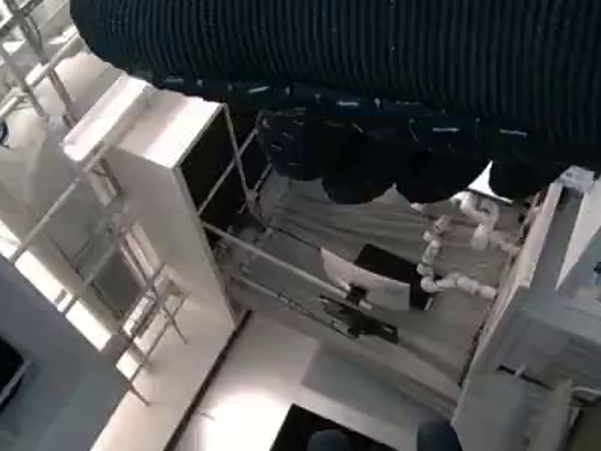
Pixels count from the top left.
What's the extra depth of the spot at pixel [214, 76] beyond the spot at pixel [494, 0]? I need it in cm. A rough figure will do.

2 centimeters

In three-dimensional space, how far apart are the spot at pixel [406, 23] and the spot at pixel [582, 61]? I need it in cm. A rough figure will do.

2 centimeters

I want to know how far the spot at pixel [406, 23] is from the camera. I need it in cm. A rough figure will do.

7 centimeters

In this image, is the spot at pixel [515, 18] over 10 centimeters away from the camera?

no

Looking at this photo, what's the depth of the spot at pixel [582, 61]? I need it in cm. A rough figure will do.

6 centimeters

